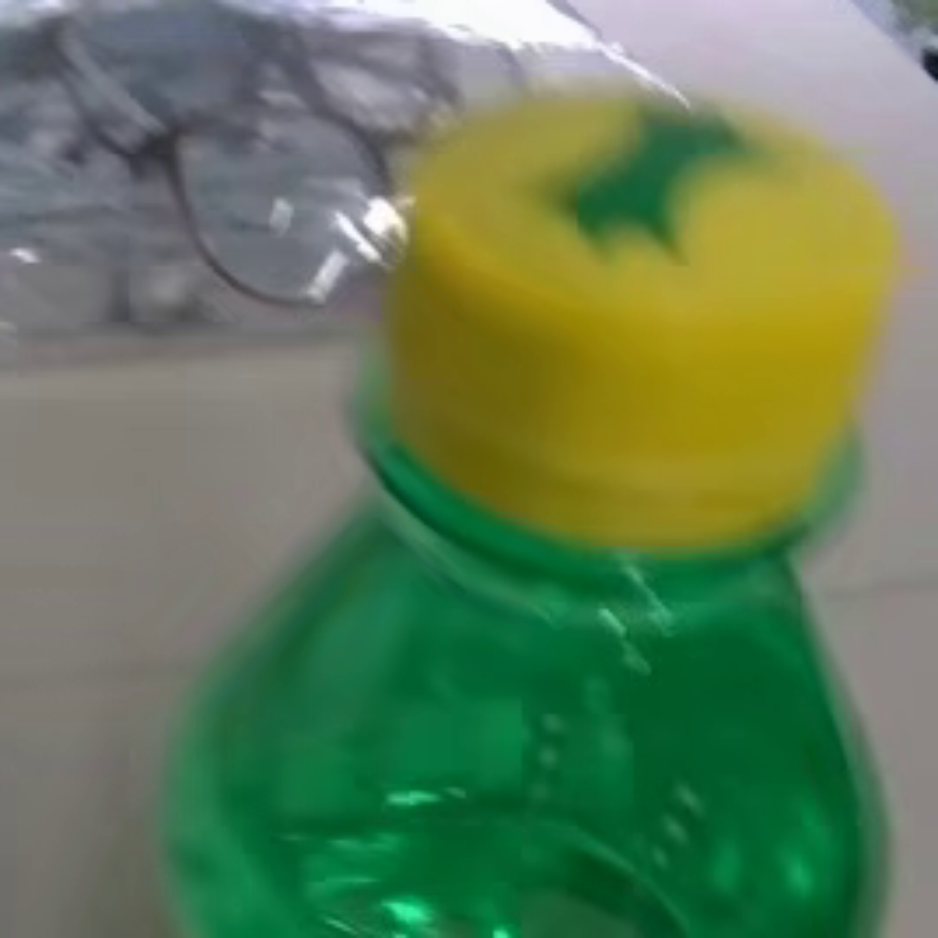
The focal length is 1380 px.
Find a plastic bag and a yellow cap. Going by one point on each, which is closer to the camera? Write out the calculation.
Plastic bag: at (110, 99), depth ≈ 36.8 cm
Yellow cap: at (645, 281), depth ≈ 7.1 cm
Comparison: 7.1 < 36.8
Answer: yellow cap
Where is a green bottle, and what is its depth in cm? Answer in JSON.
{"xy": [621, 351], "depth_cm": 7.0}
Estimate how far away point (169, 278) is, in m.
0.34
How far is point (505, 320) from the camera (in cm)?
7.1
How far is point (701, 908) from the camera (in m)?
0.11
